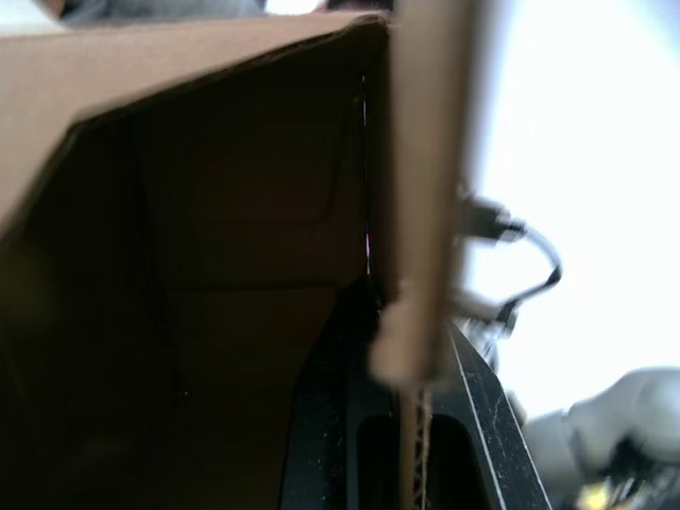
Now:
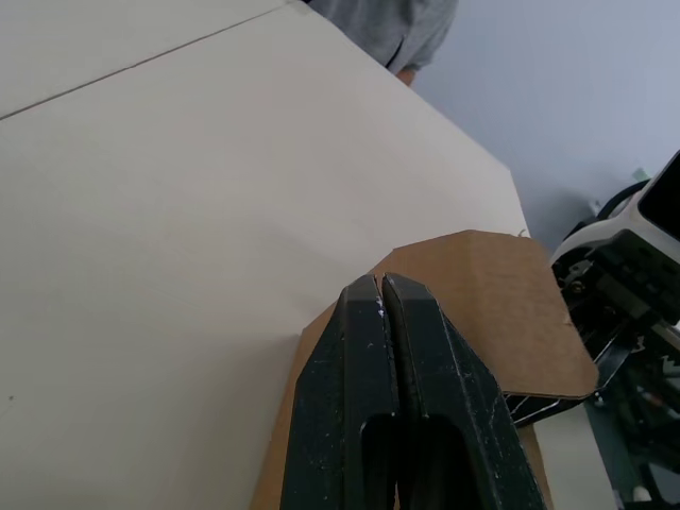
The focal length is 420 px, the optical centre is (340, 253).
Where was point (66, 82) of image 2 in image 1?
out of view
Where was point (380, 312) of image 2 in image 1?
on the gripper
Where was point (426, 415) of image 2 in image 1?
on the gripper
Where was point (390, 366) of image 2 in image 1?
on the gripper
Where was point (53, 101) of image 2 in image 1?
out of view
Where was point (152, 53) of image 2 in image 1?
out of view
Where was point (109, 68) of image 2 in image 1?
out of view
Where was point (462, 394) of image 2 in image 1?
on the gripper
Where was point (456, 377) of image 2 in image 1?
on the gripper
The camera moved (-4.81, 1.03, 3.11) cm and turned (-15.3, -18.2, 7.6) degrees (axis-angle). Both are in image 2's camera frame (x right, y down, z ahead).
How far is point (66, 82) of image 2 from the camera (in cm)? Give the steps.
In image 1: out of view, so can't triangulate
Estimated depth ~ 20.8 cm
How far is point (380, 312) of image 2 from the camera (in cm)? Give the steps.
In image 1: it moves with the camera, so can't triangulate
Estimated depth ~ 7.5 cm
